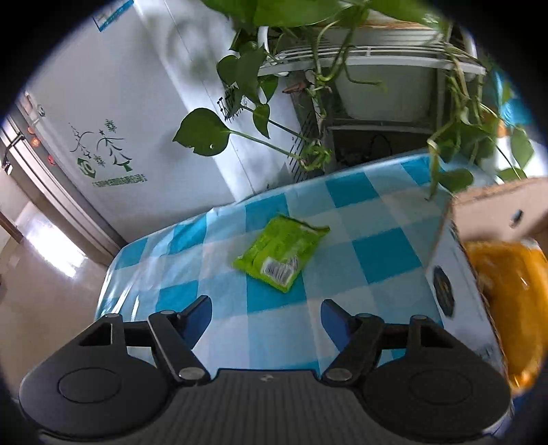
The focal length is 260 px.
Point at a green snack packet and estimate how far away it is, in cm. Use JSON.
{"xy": [281, 252], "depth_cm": 24.9}
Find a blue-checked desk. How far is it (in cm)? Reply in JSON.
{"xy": [384, 253], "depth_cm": 22.7}
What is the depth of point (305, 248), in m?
0.244
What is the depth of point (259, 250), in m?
0.262
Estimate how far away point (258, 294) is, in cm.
24.0
